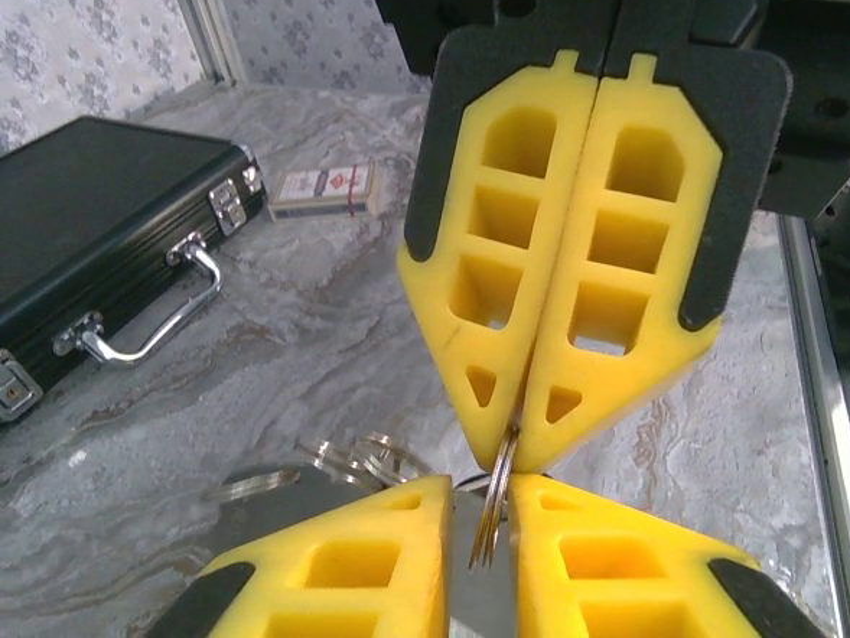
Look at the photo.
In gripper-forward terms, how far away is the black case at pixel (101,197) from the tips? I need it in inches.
13.0 in
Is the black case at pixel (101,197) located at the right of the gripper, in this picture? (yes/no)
no
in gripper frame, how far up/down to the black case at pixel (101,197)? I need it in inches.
1.7 in down
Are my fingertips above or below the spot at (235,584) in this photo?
above
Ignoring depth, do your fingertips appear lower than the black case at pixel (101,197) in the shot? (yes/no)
yes
